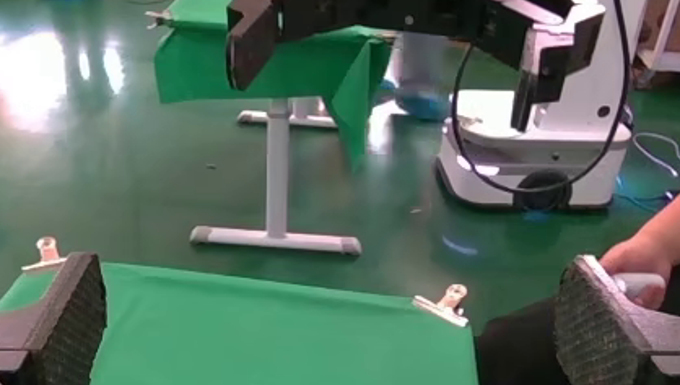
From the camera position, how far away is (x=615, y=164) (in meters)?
2.490

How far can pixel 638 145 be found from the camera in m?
3.103

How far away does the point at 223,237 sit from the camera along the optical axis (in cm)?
222.0

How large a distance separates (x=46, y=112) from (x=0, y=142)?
31.0cm

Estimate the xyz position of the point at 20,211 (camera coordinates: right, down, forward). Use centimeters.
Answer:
(-109.8, 6.7, 235.2)

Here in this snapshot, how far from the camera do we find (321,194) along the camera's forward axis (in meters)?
2.527

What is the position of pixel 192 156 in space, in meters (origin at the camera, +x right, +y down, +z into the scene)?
(-0.584, -0.139, 2.774)

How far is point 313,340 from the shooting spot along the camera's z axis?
0.836 metres

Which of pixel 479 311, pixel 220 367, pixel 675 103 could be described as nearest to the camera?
pixel 220 367

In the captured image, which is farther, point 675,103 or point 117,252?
point 675,103

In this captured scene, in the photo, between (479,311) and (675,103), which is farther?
(675,103)

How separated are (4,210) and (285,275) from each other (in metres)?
1.039

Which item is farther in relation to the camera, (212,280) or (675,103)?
(675,103)

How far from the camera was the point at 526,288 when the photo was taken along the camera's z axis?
7.055 feet

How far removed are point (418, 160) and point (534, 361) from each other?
204.4cm

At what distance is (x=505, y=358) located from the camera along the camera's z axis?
825mm

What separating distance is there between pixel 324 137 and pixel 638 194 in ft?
3.990

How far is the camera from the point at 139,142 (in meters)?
2.853

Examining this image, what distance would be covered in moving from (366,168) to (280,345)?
193.9cm

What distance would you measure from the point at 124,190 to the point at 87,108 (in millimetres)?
770

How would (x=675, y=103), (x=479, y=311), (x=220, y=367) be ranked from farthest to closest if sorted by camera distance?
(x=675, y=103) > (x=479, y=311) > (x=220, y=367)

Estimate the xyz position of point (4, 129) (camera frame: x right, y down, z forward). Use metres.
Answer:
(-1.407, -0.266, 2.884)

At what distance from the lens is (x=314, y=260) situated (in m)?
2.190
